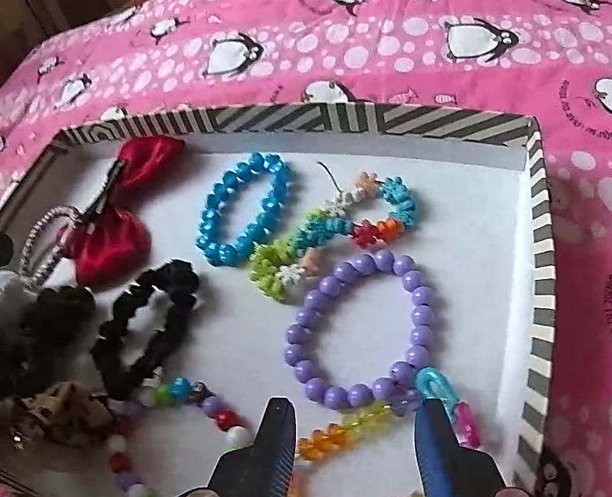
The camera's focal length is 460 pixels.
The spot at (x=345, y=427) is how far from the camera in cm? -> 16.5 centimeters.
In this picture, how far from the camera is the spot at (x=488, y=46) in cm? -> 28.3 centimeters.
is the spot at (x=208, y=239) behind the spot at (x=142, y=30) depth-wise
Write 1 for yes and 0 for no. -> 0
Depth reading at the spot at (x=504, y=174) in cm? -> 22.6 centimeters.
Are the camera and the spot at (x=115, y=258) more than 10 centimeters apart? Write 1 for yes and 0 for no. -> 1
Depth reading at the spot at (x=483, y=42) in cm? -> 28.6 centimeters.
